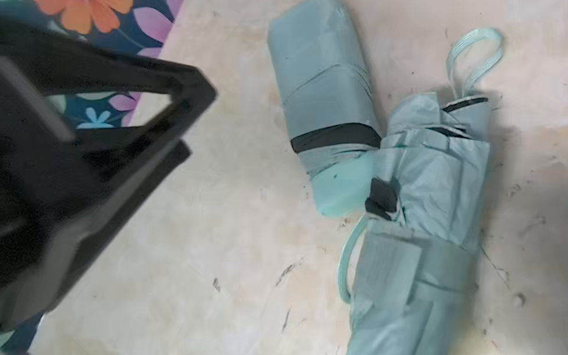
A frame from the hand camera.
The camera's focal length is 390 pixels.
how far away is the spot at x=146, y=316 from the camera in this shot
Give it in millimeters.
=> 382
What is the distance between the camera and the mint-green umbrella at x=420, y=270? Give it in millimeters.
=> 183
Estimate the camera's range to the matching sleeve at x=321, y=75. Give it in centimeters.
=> 28.3
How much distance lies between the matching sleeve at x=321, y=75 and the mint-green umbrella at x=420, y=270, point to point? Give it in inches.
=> 6.0
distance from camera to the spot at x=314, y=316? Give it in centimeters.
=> 27.4
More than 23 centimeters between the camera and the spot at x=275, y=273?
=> yes
